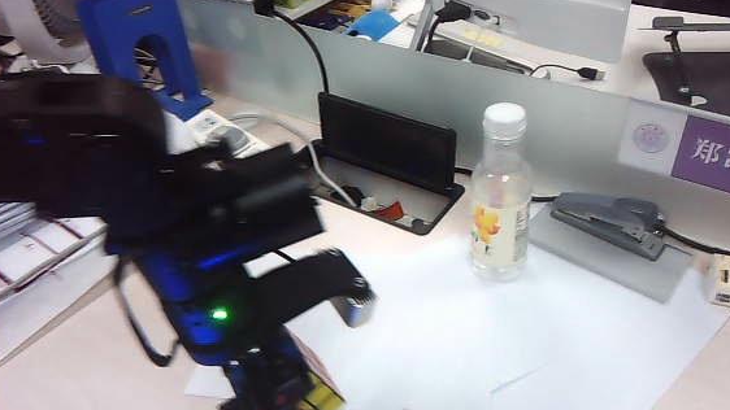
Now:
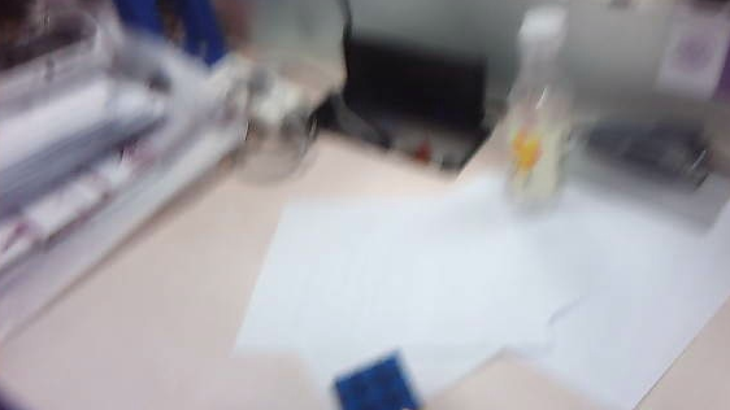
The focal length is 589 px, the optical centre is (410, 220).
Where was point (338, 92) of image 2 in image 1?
[312, 151]
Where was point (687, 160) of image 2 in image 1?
[645, 234]
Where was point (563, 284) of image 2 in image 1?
[523, 356]
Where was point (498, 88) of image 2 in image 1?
[466, 158]
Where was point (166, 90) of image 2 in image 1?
hidden
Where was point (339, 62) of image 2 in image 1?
[315, 121]
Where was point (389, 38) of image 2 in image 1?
[363, 101]
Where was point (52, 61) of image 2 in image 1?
hidden
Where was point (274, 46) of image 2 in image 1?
[251, 99]
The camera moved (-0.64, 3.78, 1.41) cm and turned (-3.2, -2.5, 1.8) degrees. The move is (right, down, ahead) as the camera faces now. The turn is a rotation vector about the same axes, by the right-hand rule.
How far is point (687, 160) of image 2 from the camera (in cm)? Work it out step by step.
Same point in image 1: (645, 234)
Lens distortion: small
With the camera's turn undone = (645, 234) rotated by (3.2, 2.5, -1.8) degrees = (675, 193)
Disparity in y = 193 - 160 = 33 px
Pixels from centre = 193 - 220 = -27 px
Depth = (focal length * move down - pixels from centre * move ahead) / disparity = (589 * 3.78 - (-27) * 1.41) / 33 = (2226.42 - (-38.07)) / 33 = 2264.49 / 33 = 68.6 cm
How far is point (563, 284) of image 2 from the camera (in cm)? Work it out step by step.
Same point in image 1: (523, 356)
Lens distortion: small
With the camera's turn undone = (523, 356) rotated by (3.2, 2.5, -1.8) degrees = (552, 319)
Disparity in y = 319 - 284 = 35 px
Pixels from centre = 319 - 220 = 99 px
Depth = (focal length * move down - pixels from centre * move ahead) / disparity = (589 * 3.78 - 99 * 1.41) / 35 = (2226.42 - 139.59) / 35 = 2086.83 / 35 = 59.6 cm
